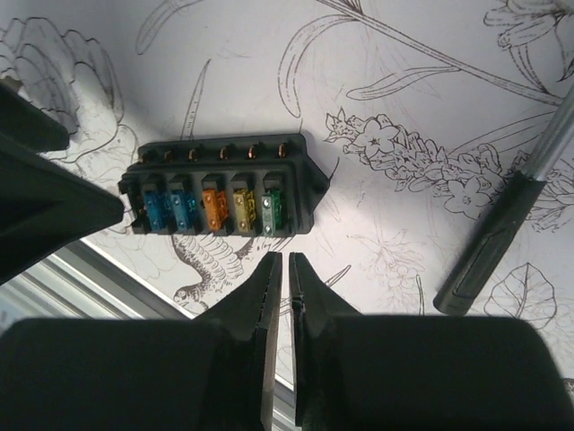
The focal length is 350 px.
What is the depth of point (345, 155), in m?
0.173
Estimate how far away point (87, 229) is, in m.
0.164
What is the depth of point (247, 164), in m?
0.163
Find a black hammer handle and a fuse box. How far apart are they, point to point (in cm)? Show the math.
Black hammer handle: pixel (497, 243), depth ≈ 16.0 cm
Fuse box: pixel (221, 184), depth ≈ 16.3 cm
Gap across the image ≈ 12.9 cm
Depth gap = 16.3 - 16.0 = 0.3 cm
Straight-line distance = √(gap across the image² + depth gap²) = √(12.9² + 0.3²) = 12.9 cm
